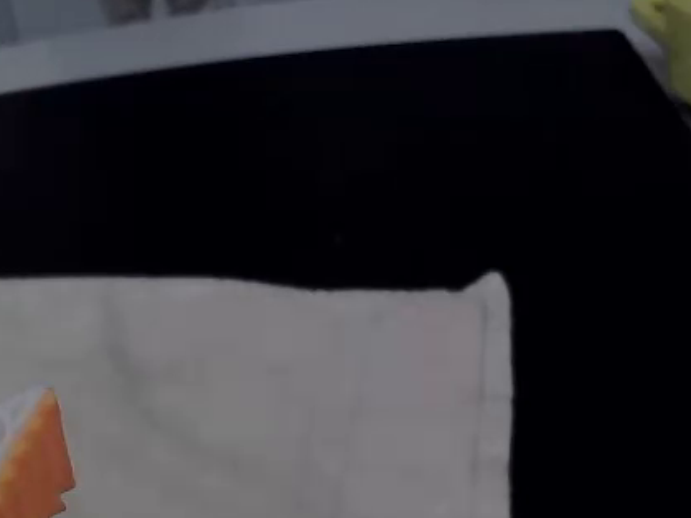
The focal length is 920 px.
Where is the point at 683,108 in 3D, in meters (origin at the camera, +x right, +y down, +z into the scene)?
(0.270, -0.122, 0.683)

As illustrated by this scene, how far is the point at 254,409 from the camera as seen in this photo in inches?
16.12

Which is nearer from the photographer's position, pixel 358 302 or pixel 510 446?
pixel 510 446

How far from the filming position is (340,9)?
1027mm

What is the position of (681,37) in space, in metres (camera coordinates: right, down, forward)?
(0.255, -0.170, 0.638)

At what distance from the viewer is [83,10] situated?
353.8cm

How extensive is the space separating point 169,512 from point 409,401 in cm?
11.9

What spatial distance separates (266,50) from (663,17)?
0.407m

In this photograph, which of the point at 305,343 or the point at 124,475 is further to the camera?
the point at 305,343

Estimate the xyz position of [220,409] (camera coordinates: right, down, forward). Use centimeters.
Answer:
(-5.8, 6.9, 41.0)

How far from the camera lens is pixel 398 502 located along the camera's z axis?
0.350 meters

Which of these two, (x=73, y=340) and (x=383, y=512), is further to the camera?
(x=73, y=340)

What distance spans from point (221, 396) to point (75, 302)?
13.8cm

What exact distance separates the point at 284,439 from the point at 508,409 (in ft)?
0.322

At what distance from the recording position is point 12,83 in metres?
0.963

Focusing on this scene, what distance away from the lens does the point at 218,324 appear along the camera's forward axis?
47.0 centimetres

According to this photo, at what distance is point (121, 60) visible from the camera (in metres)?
0.964

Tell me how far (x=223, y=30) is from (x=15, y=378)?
2.113 ft

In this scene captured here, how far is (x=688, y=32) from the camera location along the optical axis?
2.056 ft

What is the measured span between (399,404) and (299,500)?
7.0cm

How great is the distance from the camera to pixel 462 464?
363mm
